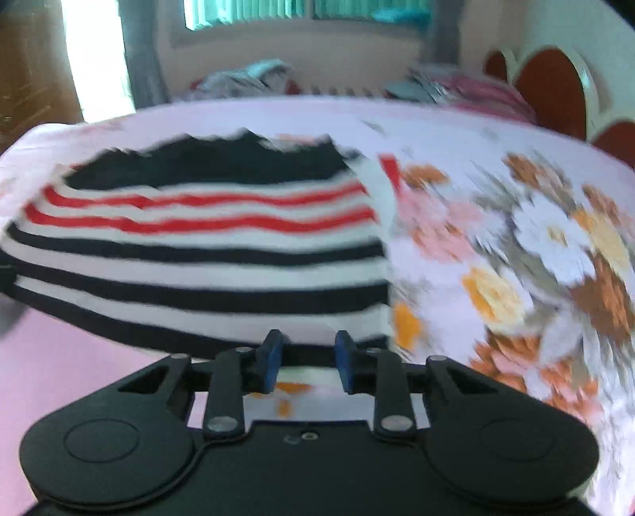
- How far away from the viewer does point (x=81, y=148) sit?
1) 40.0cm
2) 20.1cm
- 1) 40.0cm
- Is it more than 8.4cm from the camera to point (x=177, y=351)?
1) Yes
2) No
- 1) Yes
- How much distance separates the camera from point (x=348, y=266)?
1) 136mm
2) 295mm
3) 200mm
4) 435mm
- 3) 200mm
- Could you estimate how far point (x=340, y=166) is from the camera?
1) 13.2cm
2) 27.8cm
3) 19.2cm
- 2) 27.8cm
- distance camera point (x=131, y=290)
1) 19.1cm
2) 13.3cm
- 1) 19.1cm
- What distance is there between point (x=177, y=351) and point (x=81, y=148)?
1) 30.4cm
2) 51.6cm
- 2) 51.6cm
